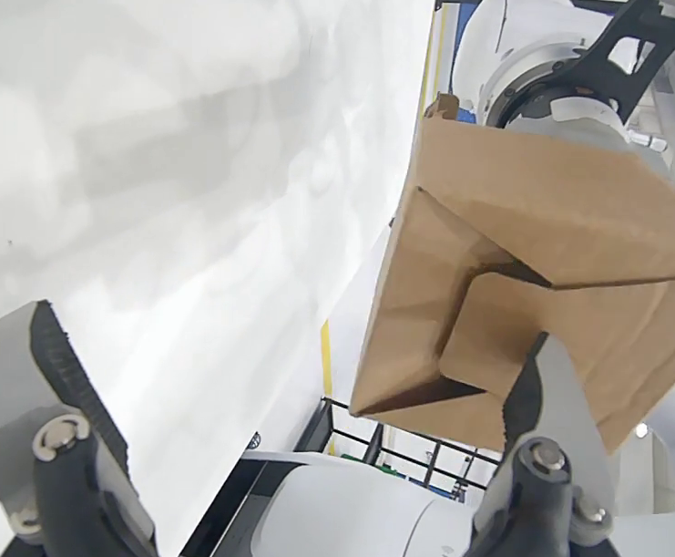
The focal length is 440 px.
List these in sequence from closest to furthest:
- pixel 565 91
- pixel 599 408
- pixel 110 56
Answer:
pixel 599 408, pixel 110 56, pixel 565 91

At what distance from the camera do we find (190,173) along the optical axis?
22.1cm

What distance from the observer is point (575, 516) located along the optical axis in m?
0.078

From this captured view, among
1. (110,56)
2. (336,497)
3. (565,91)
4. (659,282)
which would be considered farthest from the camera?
(336,497)

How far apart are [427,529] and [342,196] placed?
368 mm

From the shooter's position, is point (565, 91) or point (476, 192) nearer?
point (476, 192)

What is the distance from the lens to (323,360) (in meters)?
2.430

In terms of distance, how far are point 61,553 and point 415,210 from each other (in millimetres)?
98

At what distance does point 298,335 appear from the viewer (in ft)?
1.456

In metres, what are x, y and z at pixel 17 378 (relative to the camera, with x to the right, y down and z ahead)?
(-0.063, 0.020, 0.080)

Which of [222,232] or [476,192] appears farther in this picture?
[222,232]

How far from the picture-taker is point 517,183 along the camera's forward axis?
0.115 m

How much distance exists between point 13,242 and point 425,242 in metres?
0.134

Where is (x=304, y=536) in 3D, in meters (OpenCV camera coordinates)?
(-0.038, 0.302, 0.483)

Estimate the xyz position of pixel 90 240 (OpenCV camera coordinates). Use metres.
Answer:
(-0.099, -0.016, 0.171)

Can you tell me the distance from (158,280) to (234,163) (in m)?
0.084

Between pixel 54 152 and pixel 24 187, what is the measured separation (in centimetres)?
1.7

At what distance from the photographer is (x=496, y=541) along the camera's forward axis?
69mm

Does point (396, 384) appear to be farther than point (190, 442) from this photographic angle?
No

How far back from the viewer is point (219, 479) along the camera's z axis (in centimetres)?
35.2

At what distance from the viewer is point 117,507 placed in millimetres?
71

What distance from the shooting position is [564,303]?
0.110 metres

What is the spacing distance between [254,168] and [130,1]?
0.401ft
